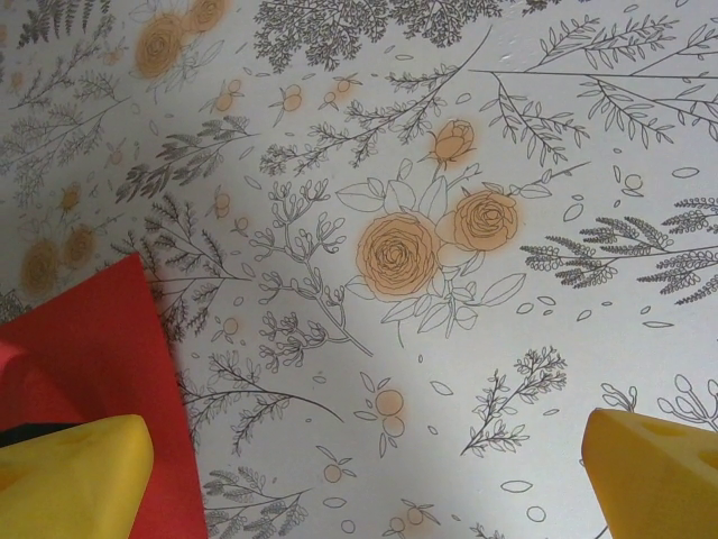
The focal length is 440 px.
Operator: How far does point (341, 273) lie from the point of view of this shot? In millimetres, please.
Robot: Looks like 209 millimetres.
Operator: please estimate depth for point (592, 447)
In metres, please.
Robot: It's 0.091 metres away.
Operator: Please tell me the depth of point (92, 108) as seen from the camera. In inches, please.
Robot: The camera is 11.9 inches from point (92, 108).
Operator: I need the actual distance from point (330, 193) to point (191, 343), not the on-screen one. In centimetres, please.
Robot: Straight line: 11.2 centimetres.
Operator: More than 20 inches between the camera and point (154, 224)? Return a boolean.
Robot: False
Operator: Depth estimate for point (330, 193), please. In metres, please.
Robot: Close to 0.217 metres.
